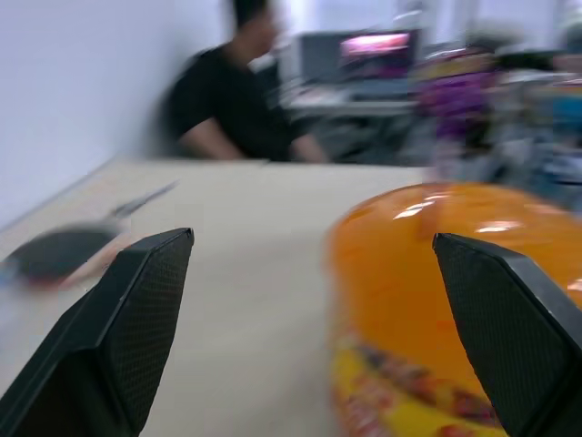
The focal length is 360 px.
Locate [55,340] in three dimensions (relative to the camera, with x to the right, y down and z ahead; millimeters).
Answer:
(-38, 20, 58)

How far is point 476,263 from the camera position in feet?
0.263

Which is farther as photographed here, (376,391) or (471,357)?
(376,391)

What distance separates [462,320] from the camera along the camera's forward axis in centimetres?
8.4

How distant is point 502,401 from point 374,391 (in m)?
0.121

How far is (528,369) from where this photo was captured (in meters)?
0.064

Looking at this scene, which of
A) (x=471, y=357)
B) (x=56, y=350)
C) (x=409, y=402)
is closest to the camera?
(x=56, y=350)

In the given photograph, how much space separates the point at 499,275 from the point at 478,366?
0.021m

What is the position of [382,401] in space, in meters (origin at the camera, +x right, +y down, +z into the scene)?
(0.046, 0.091, 0.177)

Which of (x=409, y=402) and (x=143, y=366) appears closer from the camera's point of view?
(x=143, y=366)

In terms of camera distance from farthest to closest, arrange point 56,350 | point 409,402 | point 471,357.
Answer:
1. point 409,402
2. point 471,357
3. point 56,350

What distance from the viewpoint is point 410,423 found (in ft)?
0.551

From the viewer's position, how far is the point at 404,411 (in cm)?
16.8

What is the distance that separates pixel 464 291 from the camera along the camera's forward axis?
8.5 cm

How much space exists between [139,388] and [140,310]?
0.048ft

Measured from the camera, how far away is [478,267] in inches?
3.13

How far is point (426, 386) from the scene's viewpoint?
0.153 metres

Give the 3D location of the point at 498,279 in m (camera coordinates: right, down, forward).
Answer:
(0.043, 0.012, 0.073)

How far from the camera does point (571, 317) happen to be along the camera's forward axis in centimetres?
6.0

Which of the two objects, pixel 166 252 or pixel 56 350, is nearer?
pixel 56 350

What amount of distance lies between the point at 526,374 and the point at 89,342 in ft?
0.249

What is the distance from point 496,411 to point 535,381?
13mm
